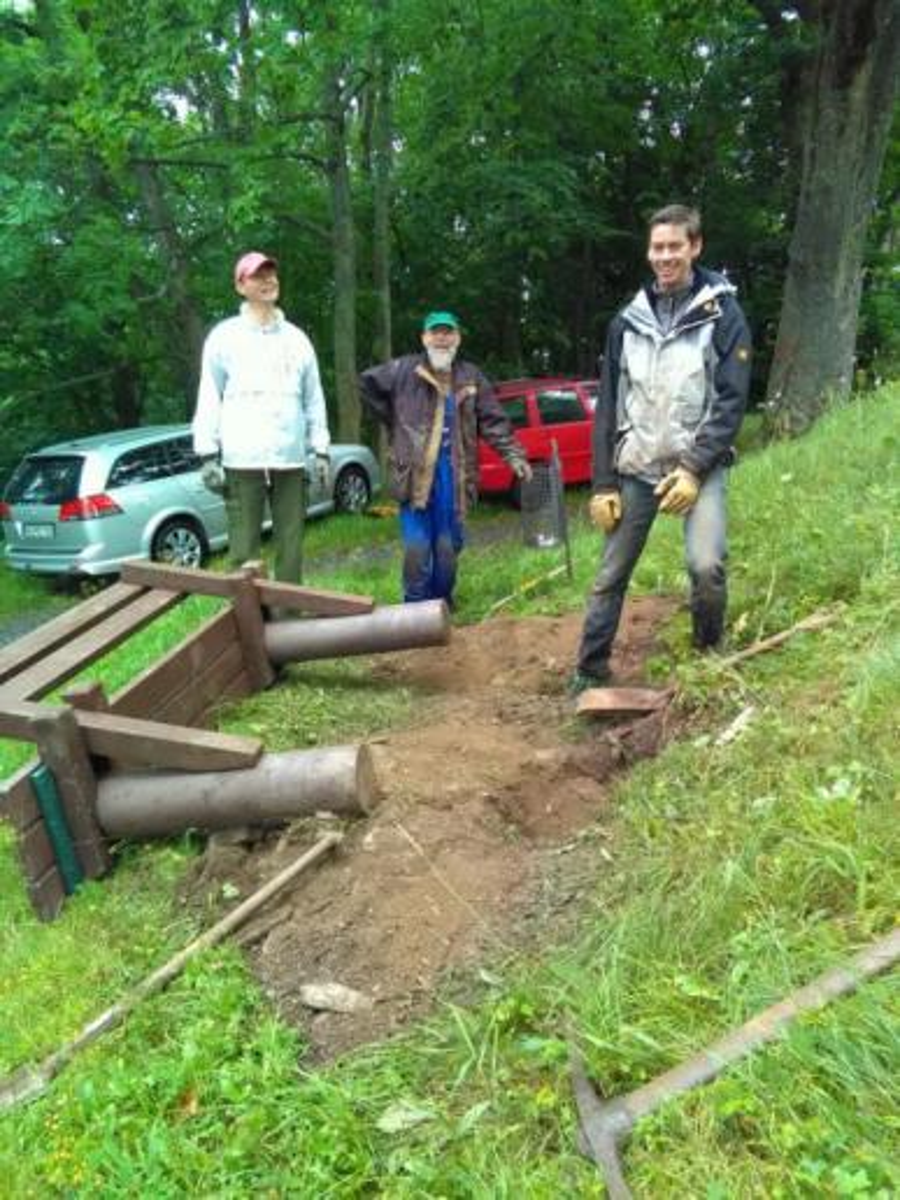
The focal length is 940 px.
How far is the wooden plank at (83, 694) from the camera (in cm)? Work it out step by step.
Edges: (62, 696), (108, 696)
True size ≈ 16.0 cm
Size in the image = 108 - 62 = 46 px
Depth = focal length × true size / size in the image = 940 × 16.0 / 46 = 327.0 cm
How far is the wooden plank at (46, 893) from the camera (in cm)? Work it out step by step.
Edges: (41, 876), (57, 916)
True size ≈ 14.5 cm
Size in the image = √((57 - 41)² + (916 - 876)²) = 43 px
Depth = focal length × true size / size in the image = 940 × 14.5 / 43 = 317.0 cm
